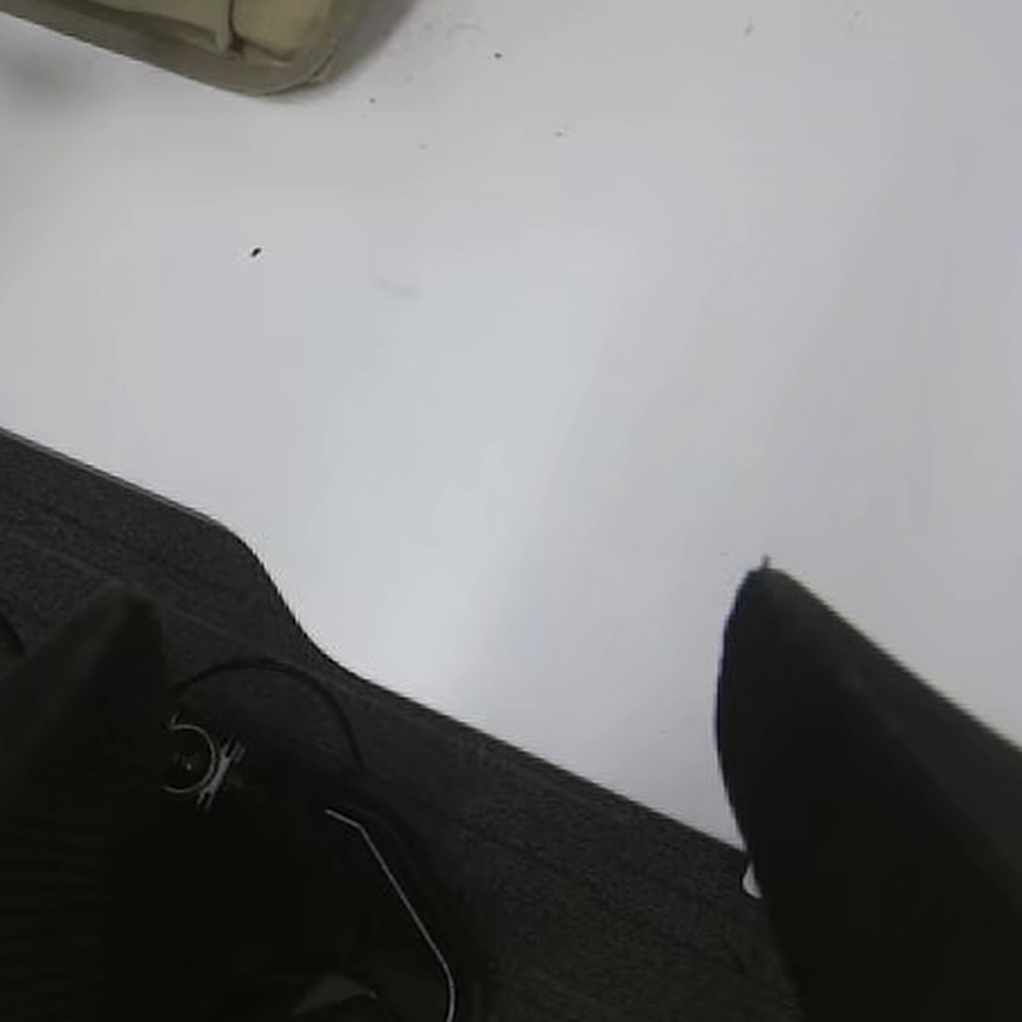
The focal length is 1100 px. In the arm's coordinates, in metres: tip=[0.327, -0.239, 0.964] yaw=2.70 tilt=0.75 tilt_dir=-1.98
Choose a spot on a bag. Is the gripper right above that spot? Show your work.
Bag: at (251, 16)
Spot straight below the gripper: (457, 788)
Error right in the picture: about -0.059 m
Error up in the picture: about 0.221 m
Picture right, in the arm's axes = (cos(yaw), sin(yaw)) = (cos(2.70), sin(2.70)) = (-0.904, 0.427)
Picture up, in the arm's axes = (-sin(yaw), cos(yaw)) = (-0.427, -0.904)
Move = error right * picture right + error up * picture up = -0.059 * (-0.904, 0.427) + 0.221 * (-0.427, -0.904) = (-0.041, -0.225) m
Goal = tip + move = (0.327, -0.239) + (-0.041, -0.225) = (0.286, -0.464) m
Length of the move = sqrt((-0.041)^2 + (-0.225)^2) = 0.229 m
Lined up (within 0.02 m)? 0.229 >= 0.02, so no
